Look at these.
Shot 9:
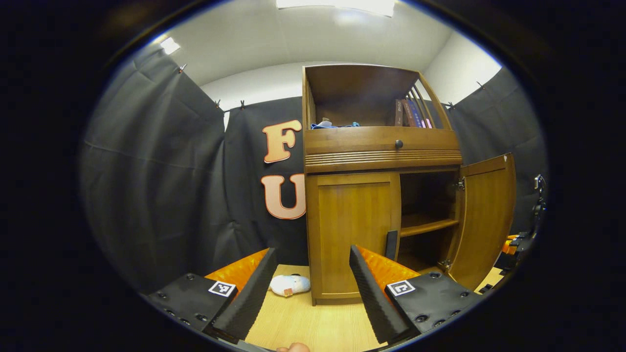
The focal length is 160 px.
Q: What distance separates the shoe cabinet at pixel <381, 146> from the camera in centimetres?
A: 42.6 centimetres
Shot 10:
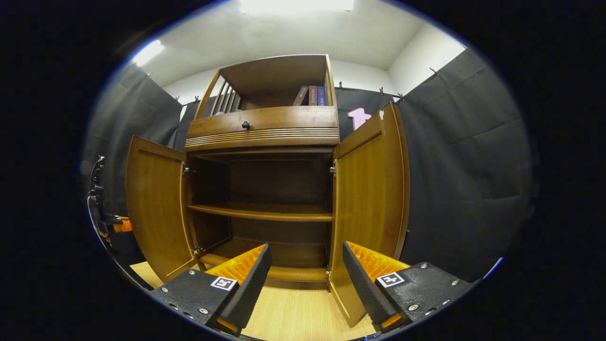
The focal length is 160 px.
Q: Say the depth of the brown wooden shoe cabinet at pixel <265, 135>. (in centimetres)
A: 45.7 centimetres
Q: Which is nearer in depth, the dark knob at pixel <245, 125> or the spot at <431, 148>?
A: the dark knob at pixel <245, 125>
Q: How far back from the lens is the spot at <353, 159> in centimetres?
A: 31.7 centimetres
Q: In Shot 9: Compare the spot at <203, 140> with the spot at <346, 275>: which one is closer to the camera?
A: the spot at <346, 275>
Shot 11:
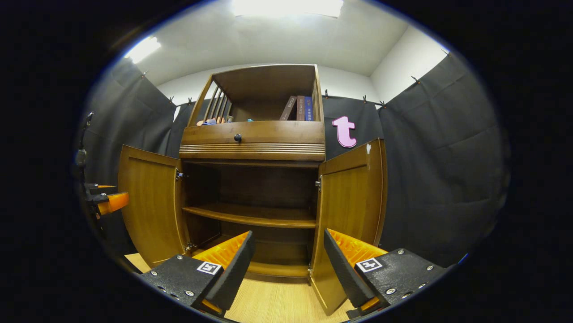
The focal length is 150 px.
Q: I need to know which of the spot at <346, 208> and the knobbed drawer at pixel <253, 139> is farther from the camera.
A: the knobbed drawer at pixel <253, 139>
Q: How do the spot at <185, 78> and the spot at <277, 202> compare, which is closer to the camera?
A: the spot at <277, 202>
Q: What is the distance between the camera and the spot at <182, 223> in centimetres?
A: 46.1 centimetres
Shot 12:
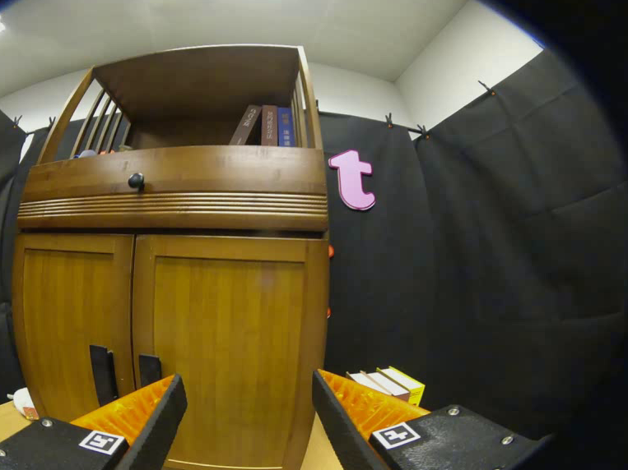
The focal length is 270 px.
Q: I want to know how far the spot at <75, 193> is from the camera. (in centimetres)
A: 31.0 centimetres
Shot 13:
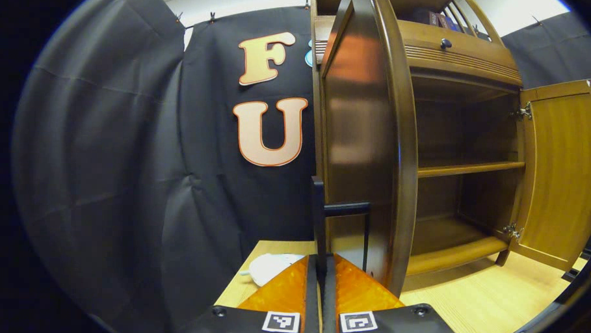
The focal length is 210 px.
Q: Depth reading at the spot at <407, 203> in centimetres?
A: 10.3 centimetres
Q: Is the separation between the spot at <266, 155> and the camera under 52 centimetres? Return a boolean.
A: false
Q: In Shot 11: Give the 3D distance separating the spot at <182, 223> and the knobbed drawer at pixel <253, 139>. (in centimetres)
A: 52.2 centimetres
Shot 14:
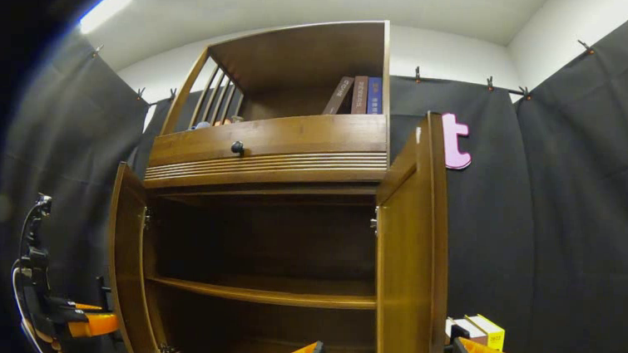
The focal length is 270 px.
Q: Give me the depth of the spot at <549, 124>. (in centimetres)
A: 87.8 centimetres
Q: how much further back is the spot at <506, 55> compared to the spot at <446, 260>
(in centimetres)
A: 193.6 centimetres
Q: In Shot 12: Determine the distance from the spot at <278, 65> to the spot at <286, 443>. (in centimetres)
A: 104.0 centimetres
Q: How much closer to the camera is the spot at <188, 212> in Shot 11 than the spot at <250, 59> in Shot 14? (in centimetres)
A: 41.3 centimetres
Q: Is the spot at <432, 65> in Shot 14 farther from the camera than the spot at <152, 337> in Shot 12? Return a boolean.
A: true
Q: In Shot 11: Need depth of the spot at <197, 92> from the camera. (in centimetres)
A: 149.3 centimetres
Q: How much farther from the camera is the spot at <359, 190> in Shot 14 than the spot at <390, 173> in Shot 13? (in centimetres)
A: 38.6 centimetres
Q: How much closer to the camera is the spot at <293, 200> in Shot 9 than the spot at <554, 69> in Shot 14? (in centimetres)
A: 39.9 centimetres
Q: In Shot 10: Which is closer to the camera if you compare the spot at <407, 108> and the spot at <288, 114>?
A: the spot at <288, 114>
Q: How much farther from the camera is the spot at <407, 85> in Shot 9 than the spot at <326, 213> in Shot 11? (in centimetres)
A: 25.0 centimetres
